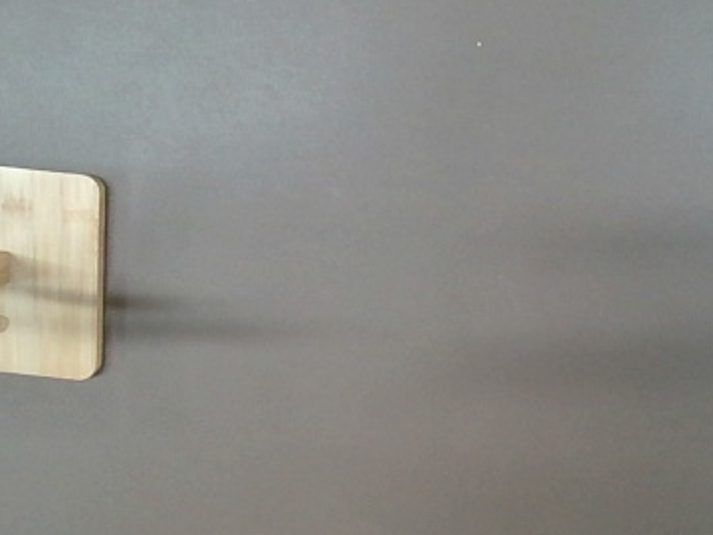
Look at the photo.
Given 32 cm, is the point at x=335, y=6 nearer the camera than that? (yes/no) no
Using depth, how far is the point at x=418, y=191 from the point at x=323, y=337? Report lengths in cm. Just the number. 13.7
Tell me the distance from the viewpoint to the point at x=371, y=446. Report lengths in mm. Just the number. 618
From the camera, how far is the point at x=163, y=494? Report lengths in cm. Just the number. 63.8
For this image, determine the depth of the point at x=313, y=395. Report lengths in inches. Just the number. 24.2
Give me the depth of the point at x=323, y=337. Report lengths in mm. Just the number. 608
